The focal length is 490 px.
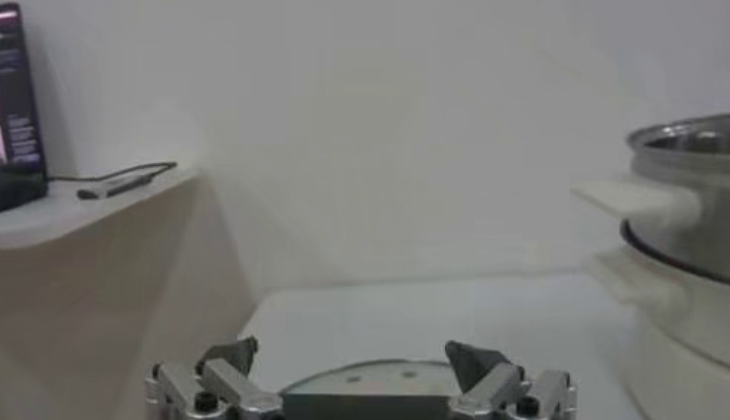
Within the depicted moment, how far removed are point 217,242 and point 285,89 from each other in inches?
10.06

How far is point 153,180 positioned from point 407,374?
376mm

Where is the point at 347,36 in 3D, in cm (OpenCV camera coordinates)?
(-2.4, -23.3, 66.6)

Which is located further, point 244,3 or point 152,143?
point 152,143

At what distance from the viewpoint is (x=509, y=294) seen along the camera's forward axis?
2.088ft

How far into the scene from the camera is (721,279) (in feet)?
0.97

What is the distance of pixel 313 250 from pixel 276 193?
0.331 feet

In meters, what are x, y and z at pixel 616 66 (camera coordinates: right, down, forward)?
(0.320, -0.183, 0.648)

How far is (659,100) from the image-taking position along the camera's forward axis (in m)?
0.65

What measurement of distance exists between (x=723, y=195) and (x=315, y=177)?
1.656 feet

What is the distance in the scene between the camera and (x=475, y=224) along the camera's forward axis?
2.299ft

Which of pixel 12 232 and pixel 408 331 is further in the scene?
pixel 408 331

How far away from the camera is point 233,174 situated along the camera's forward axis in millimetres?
721

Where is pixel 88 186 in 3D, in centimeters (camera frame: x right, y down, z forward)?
(-35.2, -3.0, 59.9)

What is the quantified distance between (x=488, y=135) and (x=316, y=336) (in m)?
0.35

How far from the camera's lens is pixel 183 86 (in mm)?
700

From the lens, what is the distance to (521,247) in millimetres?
700

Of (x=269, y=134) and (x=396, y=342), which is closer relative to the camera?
(x=396, y=342)

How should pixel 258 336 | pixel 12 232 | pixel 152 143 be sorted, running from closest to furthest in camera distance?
pixel 12 232 → pixel 258 336 → pixel 152 143

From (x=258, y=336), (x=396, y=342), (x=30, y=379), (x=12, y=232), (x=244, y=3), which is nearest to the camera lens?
(x=12, y=232)

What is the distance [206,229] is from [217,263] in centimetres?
5.6

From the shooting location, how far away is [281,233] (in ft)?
2.40

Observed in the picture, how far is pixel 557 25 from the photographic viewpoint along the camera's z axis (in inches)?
25.36
